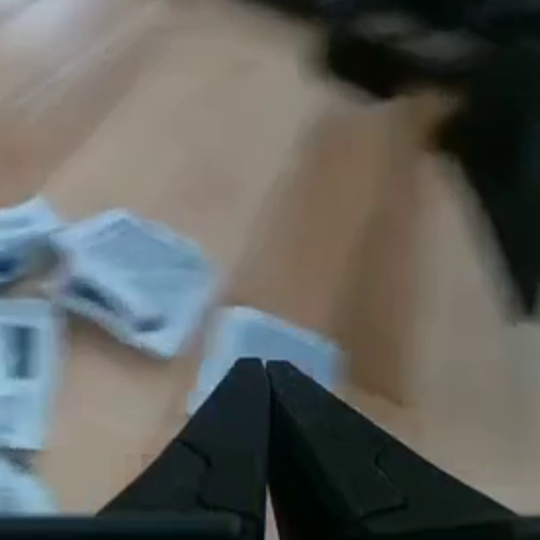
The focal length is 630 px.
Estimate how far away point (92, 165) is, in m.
0.29
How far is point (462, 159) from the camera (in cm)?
20.6
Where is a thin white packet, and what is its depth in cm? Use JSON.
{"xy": [135, 282], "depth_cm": 23.1}
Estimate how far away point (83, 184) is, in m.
0.28
